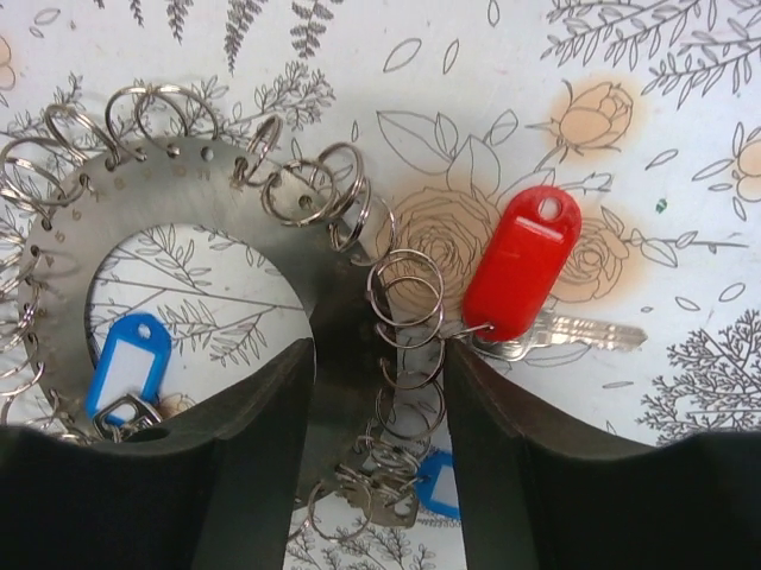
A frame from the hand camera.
To crop the silver key at (x=551, y=329) out of the photo while keeping the red key at (x=535, y=238), which edge should you trim from: top or bottom? Answer: Bottom.
In the camera's view, should the gripper head right or left to get from the red key at (x=535, y=238) to the blue tag at (x=136, y=353)? Answer: Left.
If a sideways scanning beam hits the blue tag at (x=136, y=353) after the red key at (x=535, y=238), is it travelling toward the right or left? Answer: Left.
If this photo were flipped upside down, would the blue tag at (x=136, y=353) appear above the red key at (x=535, y=238)? Answer: Yes.
Cutting the print down the middle and keeping only the left piece, would you still have most of the silver key at (x=551, y=329)? Answer: No.
